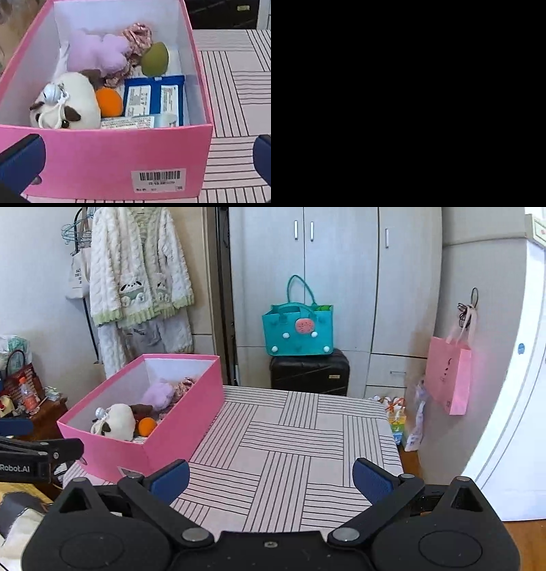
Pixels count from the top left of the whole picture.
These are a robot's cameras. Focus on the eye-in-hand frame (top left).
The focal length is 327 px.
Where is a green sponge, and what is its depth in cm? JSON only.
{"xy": [155, 58], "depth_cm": 45.1}
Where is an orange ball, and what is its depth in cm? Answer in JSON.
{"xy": [109, 101], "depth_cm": 37.4}
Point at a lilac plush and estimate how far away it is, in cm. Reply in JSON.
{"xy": [96, 51], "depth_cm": 42.5}
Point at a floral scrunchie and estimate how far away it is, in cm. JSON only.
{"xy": [138, 35], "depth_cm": 46.1}
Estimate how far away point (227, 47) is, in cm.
52.7
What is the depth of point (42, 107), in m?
0.307
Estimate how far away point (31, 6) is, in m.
1.210
